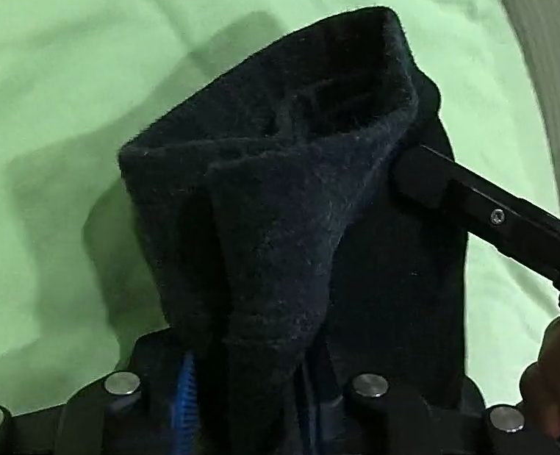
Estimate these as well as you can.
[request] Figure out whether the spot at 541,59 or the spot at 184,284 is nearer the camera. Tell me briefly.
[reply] The nearer one is the spot at 184,284.
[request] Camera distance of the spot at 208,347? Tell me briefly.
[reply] About 9.5 cm.
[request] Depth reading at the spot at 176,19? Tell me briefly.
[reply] It's roughly 13.1 cm from the lens.
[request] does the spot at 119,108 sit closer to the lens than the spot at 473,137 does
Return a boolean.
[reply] true
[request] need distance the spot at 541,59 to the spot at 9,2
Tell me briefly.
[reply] Looks like 54.7 cm.
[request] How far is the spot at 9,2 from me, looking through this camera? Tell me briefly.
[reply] I'd estimate 8.9 cm.
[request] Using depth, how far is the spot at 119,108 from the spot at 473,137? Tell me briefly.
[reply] Roughly 31.4 cm in a straight line.
